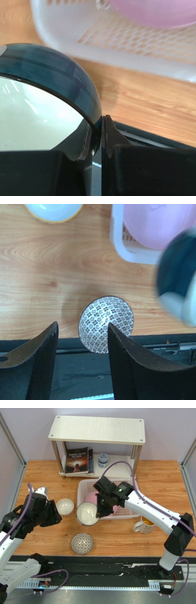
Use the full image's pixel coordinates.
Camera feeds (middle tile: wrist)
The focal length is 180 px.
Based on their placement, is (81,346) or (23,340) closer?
(23,340)

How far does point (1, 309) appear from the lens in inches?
12.61

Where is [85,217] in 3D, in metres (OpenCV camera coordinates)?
(-0.025, -0.166, 0.345)

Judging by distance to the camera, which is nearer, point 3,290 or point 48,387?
point 48,387

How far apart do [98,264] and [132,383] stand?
0.322m

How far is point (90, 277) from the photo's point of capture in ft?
1.228

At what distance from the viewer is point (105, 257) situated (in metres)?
0.377

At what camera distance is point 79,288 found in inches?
14.56

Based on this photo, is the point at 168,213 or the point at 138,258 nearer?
the point at 138,258

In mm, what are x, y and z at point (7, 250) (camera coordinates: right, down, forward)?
(-162, -92, 305)

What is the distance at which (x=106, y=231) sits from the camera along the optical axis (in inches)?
14.43

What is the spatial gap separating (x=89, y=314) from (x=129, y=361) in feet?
0.771

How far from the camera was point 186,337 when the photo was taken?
536mm

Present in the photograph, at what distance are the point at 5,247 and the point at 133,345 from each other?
0.301 meters

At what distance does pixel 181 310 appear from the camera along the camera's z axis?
0.773ft

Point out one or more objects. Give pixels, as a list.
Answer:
- dark-patterned bowl (105, 322)

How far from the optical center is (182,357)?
1.715 ft

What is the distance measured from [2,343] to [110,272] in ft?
0.889
